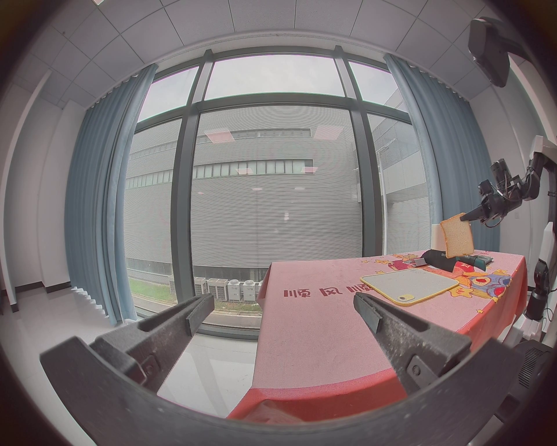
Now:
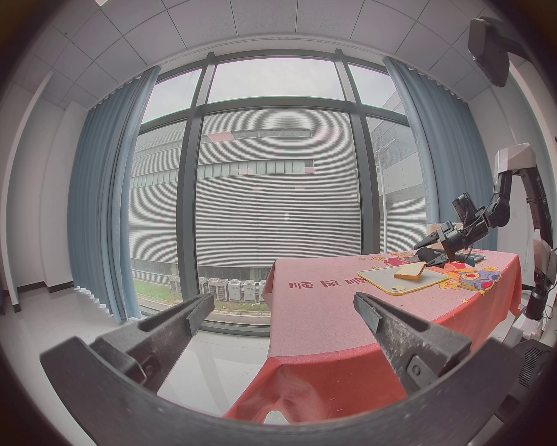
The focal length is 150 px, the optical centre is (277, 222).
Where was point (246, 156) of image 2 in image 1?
[245, 156]
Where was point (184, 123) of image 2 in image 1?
[179, 121]
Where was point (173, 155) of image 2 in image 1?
[171, 155]
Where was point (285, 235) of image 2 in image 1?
[283, 236]
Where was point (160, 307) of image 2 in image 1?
[157, 308]
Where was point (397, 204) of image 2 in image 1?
[398, 204]
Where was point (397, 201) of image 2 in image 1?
[398, 201]
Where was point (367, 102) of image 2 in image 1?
[368, 99]
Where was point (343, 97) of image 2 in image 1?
[343, 94]
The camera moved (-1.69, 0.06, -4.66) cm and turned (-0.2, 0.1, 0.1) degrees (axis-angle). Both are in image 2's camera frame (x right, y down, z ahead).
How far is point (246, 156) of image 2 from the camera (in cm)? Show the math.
In image 1: (245, 156)
Lens distortion: small
Corrected for the turn = (245, 156) rotated by (0.2, -0.1, -0.1) degrees = (245, 155)
Parallax in x = 245 - 246 = -1 px, too small to triangulate
Estimated depth ≈ 116.4 cm
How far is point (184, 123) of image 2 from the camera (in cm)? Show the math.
In image 1: (179, 121)
Lens distortion: too large to triangulate
Estimated depth ≈ 109.9 cm
